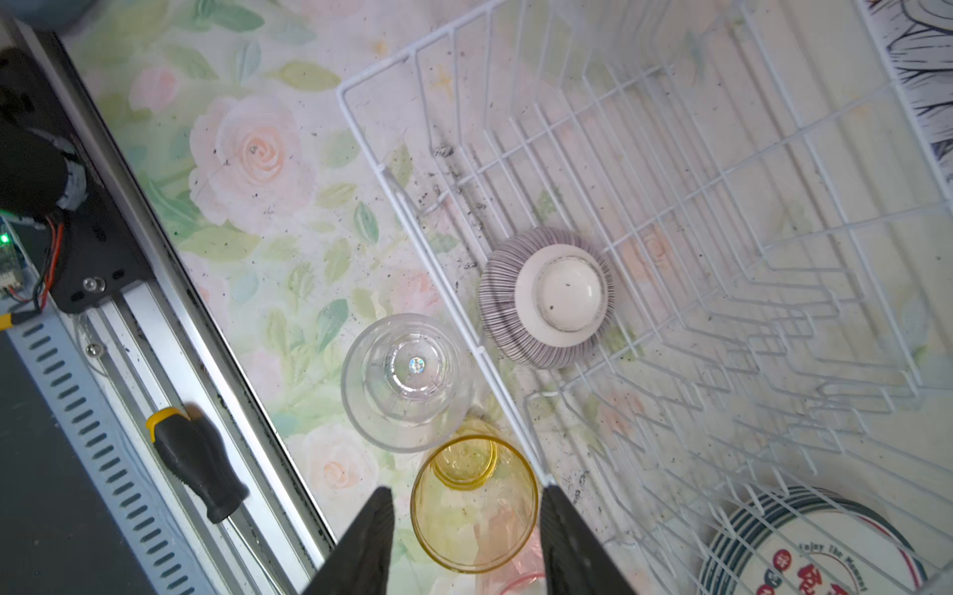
**Question:** In reach or out of reach: with a 0.6 metres straight-line reach from the fingertips, is the black-and-yellow screwdriver at column 186, row 441 within reach?
**Answer:** yes

**Question:** Taking the dish rack at column 706, row 133 as the fixed target, in which direction, right or left, must the black-and-yellow screwdriver at column 186, row 441 travel within the frame?
**Answer:** right

**Question:** In image coordinates, must the dish rack at column 706, row 133 move up or down to reach the black-and-yellow screwdriver at column 186, row 441?
**Answer:** down

